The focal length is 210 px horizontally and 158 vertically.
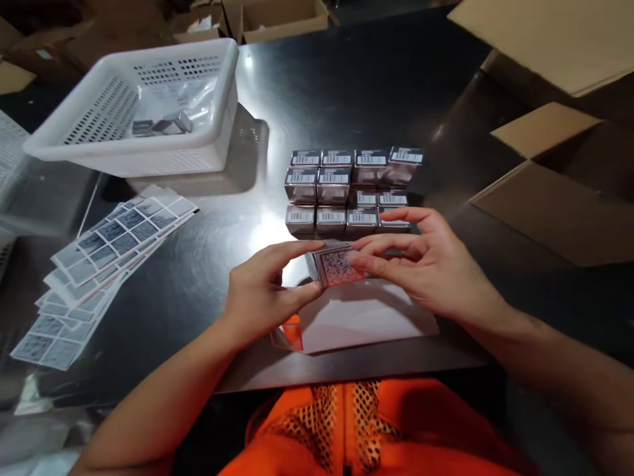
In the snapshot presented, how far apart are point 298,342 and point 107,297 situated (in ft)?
1.035

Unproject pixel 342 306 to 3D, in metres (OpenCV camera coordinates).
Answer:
(0.028, 0.101, 0.239)

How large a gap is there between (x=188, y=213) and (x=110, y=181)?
264mm

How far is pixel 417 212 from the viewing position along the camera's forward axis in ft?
0.606

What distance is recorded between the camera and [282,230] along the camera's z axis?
13.76 inches

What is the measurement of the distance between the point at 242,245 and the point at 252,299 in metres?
0.177

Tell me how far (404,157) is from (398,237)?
15.3cm

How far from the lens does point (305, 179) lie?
0.262 meters

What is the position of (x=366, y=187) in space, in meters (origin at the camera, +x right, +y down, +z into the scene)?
(0.073, -0.098, 0.312)

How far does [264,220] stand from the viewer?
1.175ft

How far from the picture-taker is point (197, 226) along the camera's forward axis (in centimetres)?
35.2

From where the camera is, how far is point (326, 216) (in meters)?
0.291

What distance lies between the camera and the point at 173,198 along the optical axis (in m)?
0.377

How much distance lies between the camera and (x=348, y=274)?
19.6 cm

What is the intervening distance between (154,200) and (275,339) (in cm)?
39.2

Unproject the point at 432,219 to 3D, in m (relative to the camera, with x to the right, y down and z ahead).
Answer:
(0.095, -0.020, 0.180)

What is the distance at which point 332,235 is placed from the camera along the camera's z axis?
0.343 m
